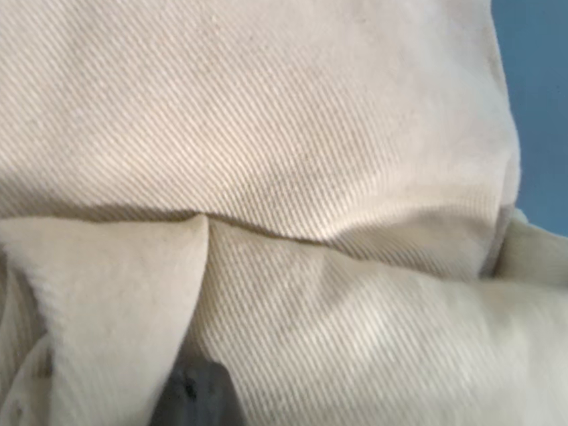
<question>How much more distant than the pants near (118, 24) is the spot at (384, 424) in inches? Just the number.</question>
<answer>0.8</answer>
